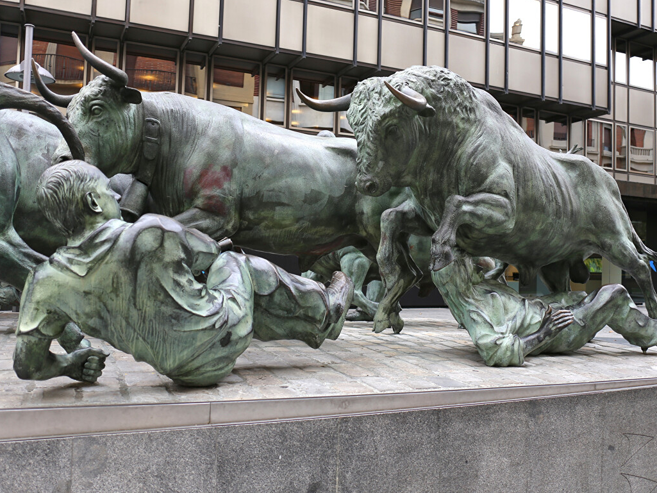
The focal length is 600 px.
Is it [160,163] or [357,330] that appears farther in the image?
[357,330]

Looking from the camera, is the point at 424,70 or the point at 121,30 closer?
the point at 424,70

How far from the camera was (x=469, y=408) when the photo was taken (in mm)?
2823

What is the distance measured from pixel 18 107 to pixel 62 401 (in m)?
1.58

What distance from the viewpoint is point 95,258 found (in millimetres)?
2276

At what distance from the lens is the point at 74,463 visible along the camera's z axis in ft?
6.84

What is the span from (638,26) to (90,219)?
2047 centimetres

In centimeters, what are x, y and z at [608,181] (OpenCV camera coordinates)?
(207, -48, 452)

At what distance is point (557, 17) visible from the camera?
16644 millimetres

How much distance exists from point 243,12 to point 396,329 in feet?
33.2

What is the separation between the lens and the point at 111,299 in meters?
2.33

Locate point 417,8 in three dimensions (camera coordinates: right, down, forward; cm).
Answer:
(222, -595, 1507)

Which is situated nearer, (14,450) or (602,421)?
(14,450)

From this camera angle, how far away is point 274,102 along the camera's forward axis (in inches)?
557

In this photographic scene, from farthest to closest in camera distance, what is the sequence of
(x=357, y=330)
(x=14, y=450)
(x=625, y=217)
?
(x=357, y=330)
(x=625, y=217)
(x=14, y=450)

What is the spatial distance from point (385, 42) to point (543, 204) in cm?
1143

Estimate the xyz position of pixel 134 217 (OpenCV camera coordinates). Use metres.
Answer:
(-1.26, -0.19, 3.84)

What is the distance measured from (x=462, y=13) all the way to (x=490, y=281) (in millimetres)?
13176

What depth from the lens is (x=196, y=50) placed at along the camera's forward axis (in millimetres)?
13226

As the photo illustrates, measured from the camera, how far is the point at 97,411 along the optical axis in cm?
215

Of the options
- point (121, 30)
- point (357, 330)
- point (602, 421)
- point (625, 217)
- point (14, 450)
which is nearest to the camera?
point (14, 450)

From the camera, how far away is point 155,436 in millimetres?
2208

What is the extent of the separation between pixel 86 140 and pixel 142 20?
987cm
